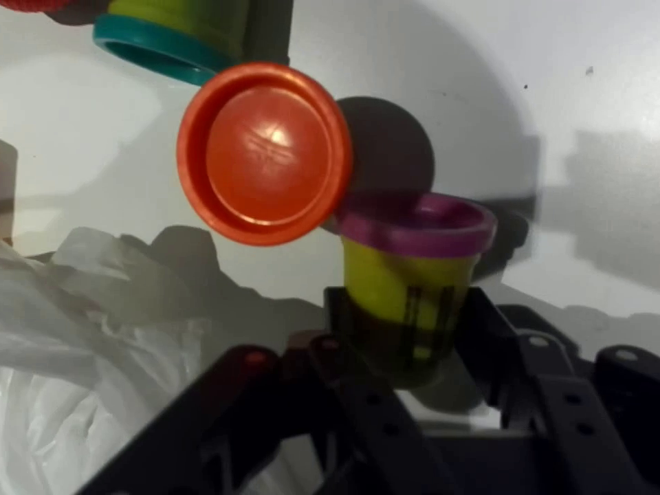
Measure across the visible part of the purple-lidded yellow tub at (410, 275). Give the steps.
Real size: about 3.9 cm
Opposite edges: (343, 259), (462, 305)
Size in the image = sqrt((462 - 343)^2 + (305 - 259)^2) = 128 px
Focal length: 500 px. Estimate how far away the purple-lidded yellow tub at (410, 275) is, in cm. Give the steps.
Depth = focal length * real size / size in the image = 500 * 3.9 / 128 = 15.2 cm
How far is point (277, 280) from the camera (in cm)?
20.9
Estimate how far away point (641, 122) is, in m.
0.164
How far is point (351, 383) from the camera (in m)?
0.101
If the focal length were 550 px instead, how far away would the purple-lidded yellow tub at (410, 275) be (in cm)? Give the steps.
Depth = focal length * real size / size in the image = 550 * 3.9 / 128 = 16.8 cm
